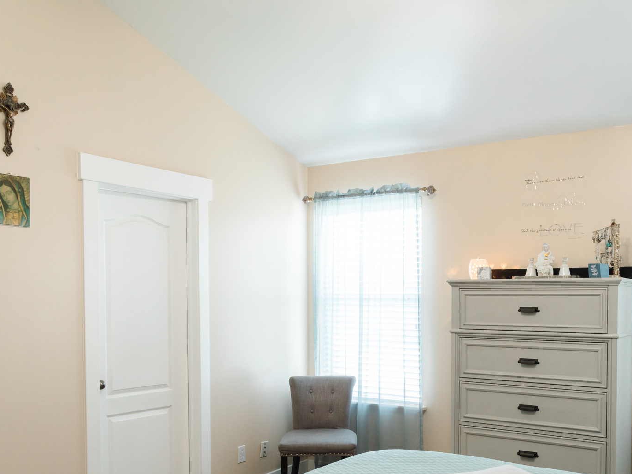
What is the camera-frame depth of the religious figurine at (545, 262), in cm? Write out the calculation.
Opposite edges: (546, 243), (543, 276)
Real size across the line of sight ≈ 19.7 cm
Apparent size = √((546 − 543)² + (276 − 243)²) = 33 px
Focal length ≈ 560 px
Distance = focal length × real size ÷ apparent size = 560 × 19.7 ÷ 33 = 334.3 cm
